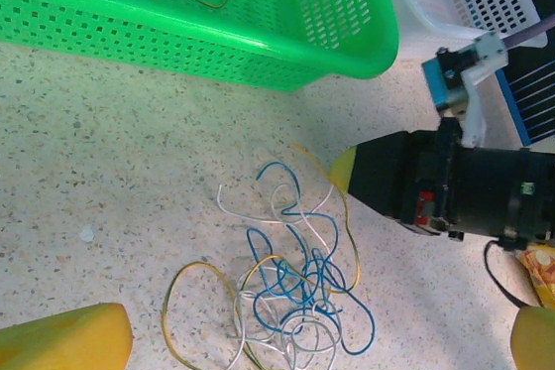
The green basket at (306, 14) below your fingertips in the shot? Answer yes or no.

No.

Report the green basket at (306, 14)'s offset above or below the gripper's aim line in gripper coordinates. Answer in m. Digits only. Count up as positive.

0.05

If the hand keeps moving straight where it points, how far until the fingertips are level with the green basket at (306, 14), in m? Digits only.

0.34

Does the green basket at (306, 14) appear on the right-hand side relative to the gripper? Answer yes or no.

No.

